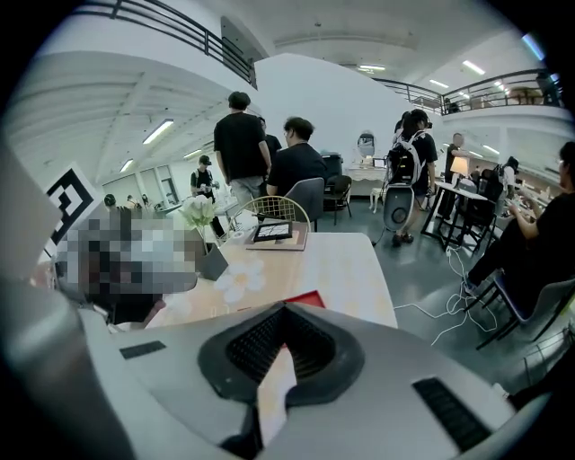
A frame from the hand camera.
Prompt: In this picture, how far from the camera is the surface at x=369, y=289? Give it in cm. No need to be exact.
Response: Close to 30 centimetres.

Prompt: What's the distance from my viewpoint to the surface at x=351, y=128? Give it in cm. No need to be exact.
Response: 219 centimetres.

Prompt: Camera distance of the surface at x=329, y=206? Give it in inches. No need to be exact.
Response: Roughly 88 inches from the viewpoint.

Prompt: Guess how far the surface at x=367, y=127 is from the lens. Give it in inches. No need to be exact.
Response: It's about 83 inches away.

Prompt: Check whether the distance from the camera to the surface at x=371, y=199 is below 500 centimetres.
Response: yes

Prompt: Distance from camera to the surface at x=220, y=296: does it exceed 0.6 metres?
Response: no

